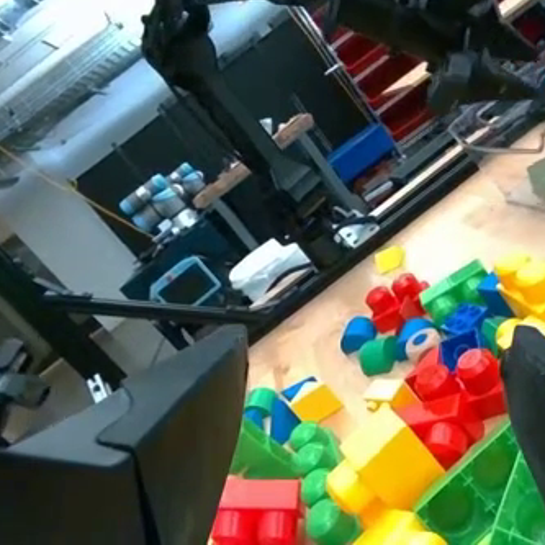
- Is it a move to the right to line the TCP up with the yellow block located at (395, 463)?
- Yep
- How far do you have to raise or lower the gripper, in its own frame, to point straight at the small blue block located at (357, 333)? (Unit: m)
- 0.214 metres down
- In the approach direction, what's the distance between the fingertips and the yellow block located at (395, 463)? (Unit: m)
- 0.136 metres
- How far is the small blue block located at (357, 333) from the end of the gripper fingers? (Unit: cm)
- 44.3 centimetres
